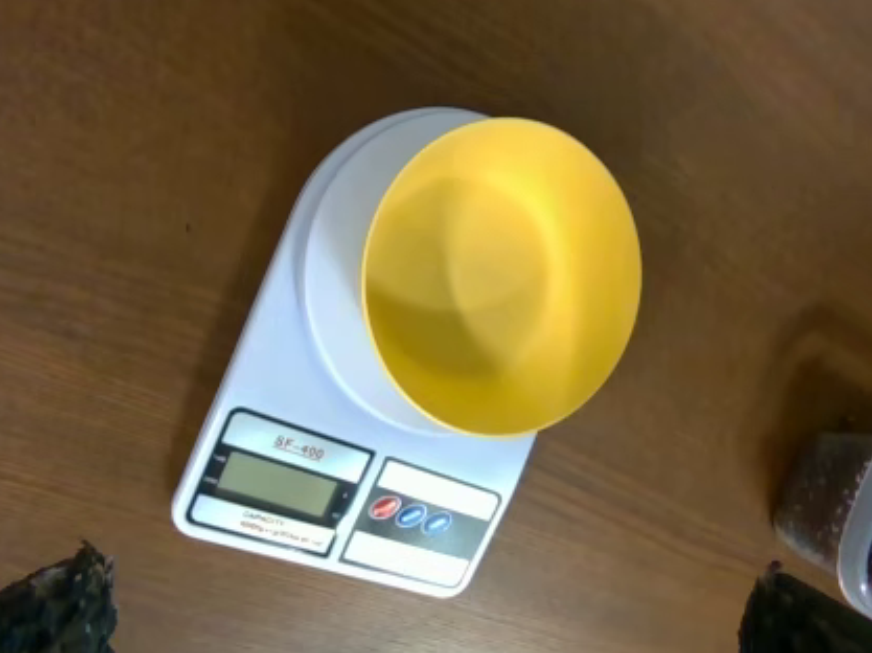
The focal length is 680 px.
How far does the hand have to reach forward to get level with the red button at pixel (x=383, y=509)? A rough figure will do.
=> It's 0.19 metres.
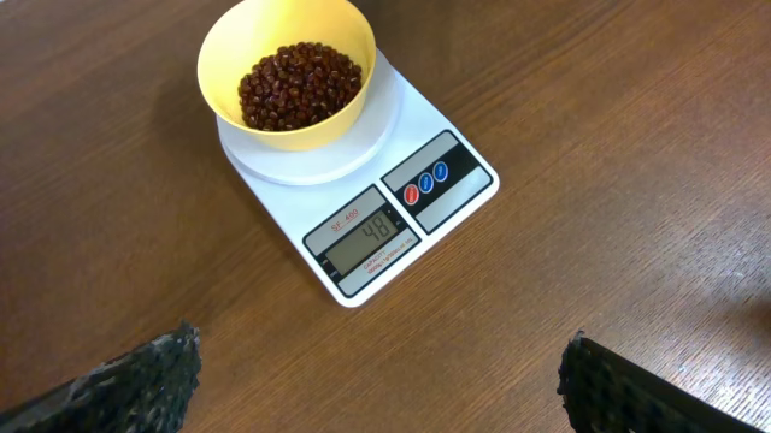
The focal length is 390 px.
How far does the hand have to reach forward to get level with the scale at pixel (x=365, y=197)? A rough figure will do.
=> It's 0.20 metres.
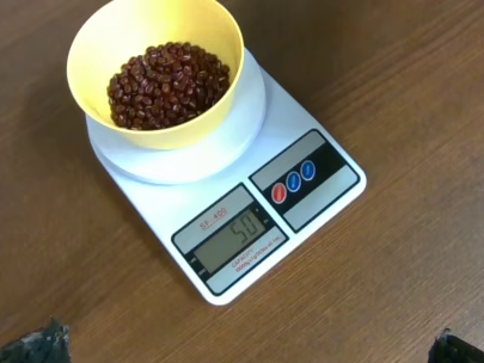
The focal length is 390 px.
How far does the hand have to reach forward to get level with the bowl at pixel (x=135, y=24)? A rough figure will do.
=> It's 0.25 metres.
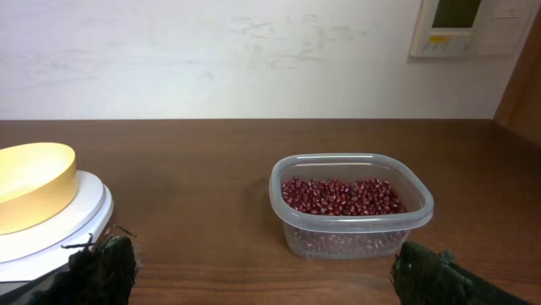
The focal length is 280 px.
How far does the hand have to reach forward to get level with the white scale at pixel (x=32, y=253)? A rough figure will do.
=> It's 0.12 metres.
